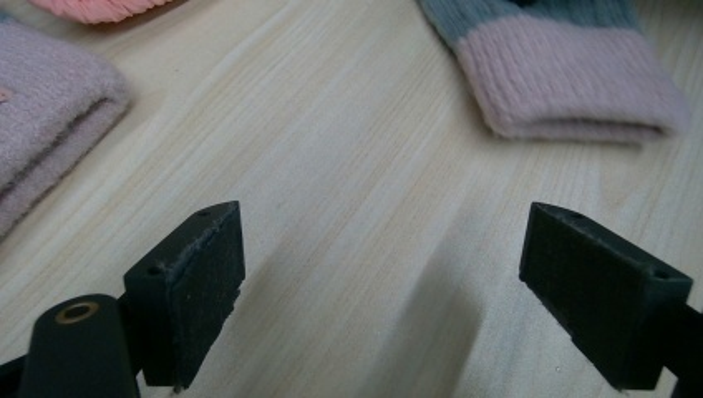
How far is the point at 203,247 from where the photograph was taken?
0.230 feet

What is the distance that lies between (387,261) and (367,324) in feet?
0.068

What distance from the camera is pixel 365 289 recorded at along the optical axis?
0.112 m

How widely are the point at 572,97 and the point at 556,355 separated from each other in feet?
0.291

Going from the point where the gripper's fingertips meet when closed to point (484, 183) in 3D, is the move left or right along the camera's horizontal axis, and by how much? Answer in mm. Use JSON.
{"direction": "right", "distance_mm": 39}

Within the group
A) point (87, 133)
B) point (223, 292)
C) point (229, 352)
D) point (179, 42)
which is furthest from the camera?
point (179, 42)

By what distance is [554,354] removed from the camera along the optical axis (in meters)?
0.108

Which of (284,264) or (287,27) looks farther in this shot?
(287,27)

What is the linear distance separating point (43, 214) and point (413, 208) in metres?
0.121

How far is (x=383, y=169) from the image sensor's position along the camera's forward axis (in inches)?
5.16

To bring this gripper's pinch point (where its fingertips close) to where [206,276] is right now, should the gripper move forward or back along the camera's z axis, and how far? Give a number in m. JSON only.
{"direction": "back", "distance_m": 0.041}

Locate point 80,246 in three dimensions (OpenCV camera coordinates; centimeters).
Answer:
(-8.4, 1.5, 11.0)

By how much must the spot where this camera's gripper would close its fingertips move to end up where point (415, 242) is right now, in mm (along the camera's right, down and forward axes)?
(11, 8, 7)

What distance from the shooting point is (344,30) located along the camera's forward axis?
16.1 cm

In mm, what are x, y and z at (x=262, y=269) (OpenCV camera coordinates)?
(-27, 22, 112)

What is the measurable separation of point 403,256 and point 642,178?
103mm

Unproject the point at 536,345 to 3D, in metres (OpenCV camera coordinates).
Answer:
(0.057, 0.045, 0.109)

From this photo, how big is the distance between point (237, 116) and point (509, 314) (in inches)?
4.61

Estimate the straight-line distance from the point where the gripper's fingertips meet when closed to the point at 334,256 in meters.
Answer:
0.020

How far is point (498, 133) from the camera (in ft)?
0.436

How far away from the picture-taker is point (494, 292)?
115 millimetres

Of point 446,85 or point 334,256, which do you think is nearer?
point 334,256

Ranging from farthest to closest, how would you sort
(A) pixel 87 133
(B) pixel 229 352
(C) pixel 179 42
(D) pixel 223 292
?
(C) pixel 179 42, (A) pixel 87 133, (B) pixel 229 352, (D) pixel 223 292

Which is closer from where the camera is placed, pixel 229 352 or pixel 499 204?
pixel 229 352

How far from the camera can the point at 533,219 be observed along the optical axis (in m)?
0.089

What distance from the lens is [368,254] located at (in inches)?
4.60

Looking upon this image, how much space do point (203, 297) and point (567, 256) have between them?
0.077 metres
